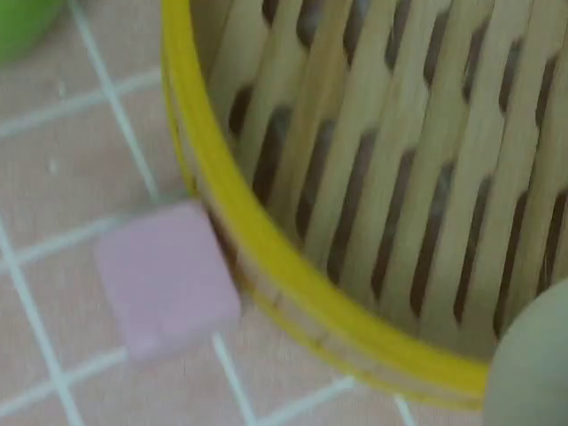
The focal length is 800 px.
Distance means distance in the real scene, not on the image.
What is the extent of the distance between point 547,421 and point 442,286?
0.143 metres

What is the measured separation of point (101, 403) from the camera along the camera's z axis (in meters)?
0.261

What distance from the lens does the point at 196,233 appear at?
24.2cm

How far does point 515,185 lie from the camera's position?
0.874ft

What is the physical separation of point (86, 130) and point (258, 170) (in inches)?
2.45

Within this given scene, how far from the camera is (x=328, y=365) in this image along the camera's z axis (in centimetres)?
27.2

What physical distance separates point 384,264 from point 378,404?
5.1 cm

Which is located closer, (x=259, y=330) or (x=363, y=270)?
(x=363, y=270)

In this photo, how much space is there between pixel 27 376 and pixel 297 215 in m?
0.098

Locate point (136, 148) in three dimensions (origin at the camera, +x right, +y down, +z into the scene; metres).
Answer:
(-0.050, -0.022, 0.282)

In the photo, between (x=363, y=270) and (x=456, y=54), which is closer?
(x=363, y=270)

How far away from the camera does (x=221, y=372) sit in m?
0.268

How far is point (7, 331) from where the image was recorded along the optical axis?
0.863 feet

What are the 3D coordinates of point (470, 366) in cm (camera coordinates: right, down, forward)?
(5.0, 4.1, 21.0)

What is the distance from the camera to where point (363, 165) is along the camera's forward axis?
10.47 inches

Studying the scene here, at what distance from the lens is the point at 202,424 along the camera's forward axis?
26.3 cm

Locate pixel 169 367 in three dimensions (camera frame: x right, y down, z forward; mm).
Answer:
(-37, 51, 267)

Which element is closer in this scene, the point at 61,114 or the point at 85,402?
the point at 85,402

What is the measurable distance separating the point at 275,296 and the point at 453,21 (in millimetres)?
117

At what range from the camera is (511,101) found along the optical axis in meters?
0.275

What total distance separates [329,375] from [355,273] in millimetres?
42
